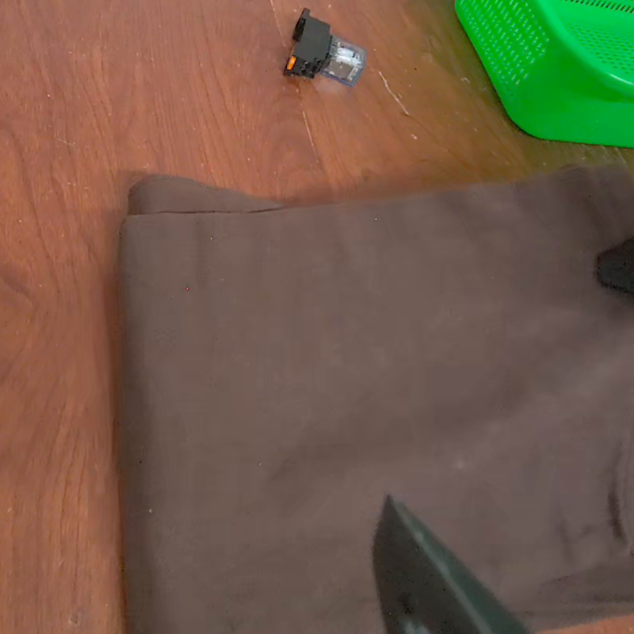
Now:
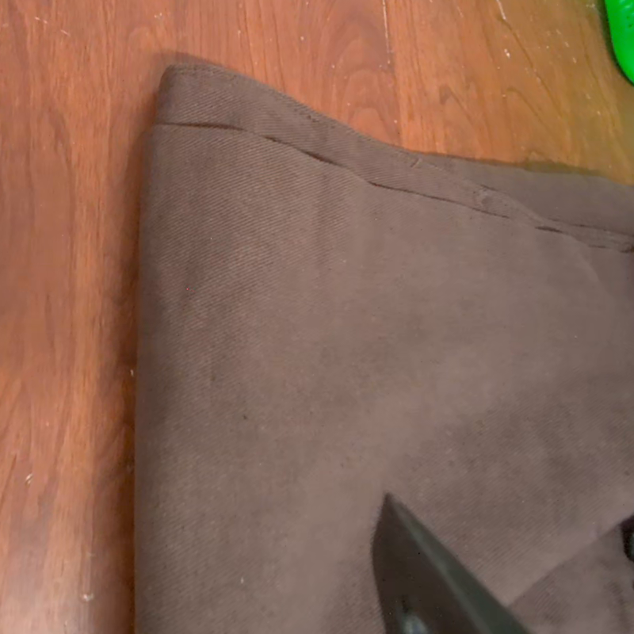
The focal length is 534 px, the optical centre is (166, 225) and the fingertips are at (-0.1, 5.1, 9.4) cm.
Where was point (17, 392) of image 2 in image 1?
[82, 411]
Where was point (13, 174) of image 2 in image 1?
[64, 277]
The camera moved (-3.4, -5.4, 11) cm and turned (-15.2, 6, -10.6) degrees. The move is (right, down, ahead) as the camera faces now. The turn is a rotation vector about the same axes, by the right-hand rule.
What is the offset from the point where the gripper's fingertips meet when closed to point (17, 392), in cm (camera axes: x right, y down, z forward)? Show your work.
In image 1: (82, 411)
Lens distortion: small
Without the rotation = (82, 411) rotated by (15.2, -6, 10.6) degrees = (10, 243)
Shift in y = 243 − 392 = -149 px
Pixels from centre = 243 − 225 = 18 px
Depth = (focal length × move down − pixels from centre × move ahead) / shift = (534 × (-5.4) − 18 × 11) / (-149) = (-2883.6 − 198) / (-149) = -3081.6 / (-149) = 20.7 cm
Right of the camera ≈ -5.8 cm
Down from the camera ≈ 6.1 cm
From the fingertips = (right, down, depth) − fingertips = (-5.8, 6.1, 20.7) − (-0.1, 5.1, 9.4) = (-5.7, 1.0, 11.3) cm
Would the fingertips close on that exact spot? no
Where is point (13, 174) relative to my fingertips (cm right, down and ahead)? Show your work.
In image 1: (64, 277)
Lens distortion: small, but non-square pixels can throw off triangulation
Depth ≈ 21.6 cm
Right of the camera ≈ -6.2 cm
Down from the camera ≈ -1.9 cm
From the fingertips = (right, down, depth) − fingertips = (-6.2, -1.9, 21.6) − (-0.1, 5.1, 9.4) = (-6.1, -7.0, 12.2) cm
Would the fingertips close on that exact spot? no
